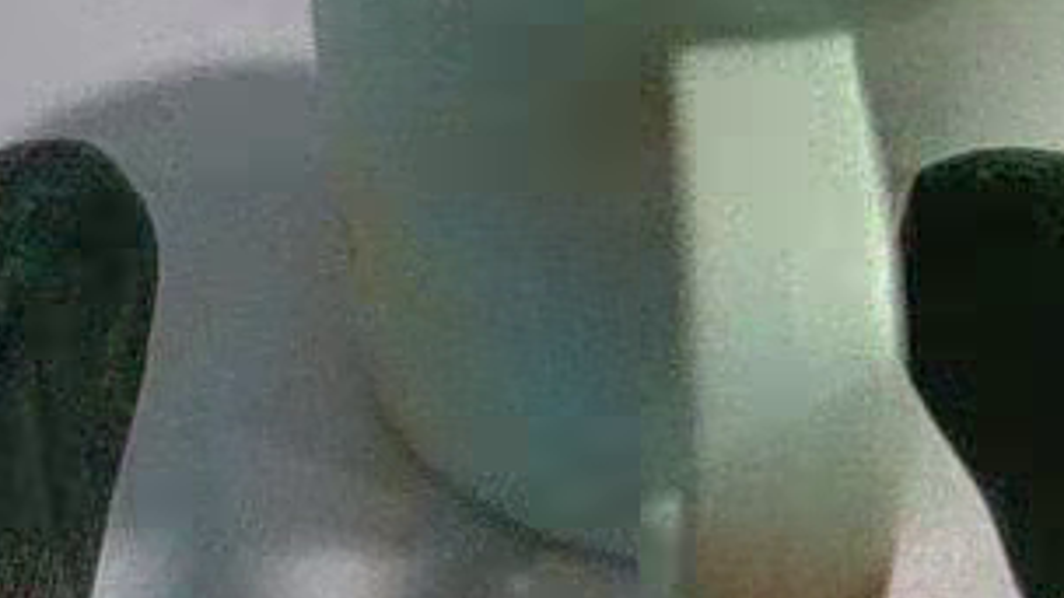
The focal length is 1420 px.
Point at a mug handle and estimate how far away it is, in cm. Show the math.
Position in the image: (771, 501)
Endpoints: (685, 368), (905, 382)
Size in pixels = sqrt((905 - 685)^2 + (382 - 368)^2) = 220 px
Physical size: about 1.2 cm
Distance from the camera = focal length * physical size / size in pixels = 1420 * 1.2 / 220 = 7.7 cm
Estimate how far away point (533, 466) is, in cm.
13.5
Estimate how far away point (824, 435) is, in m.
0.08
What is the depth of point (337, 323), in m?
0.16
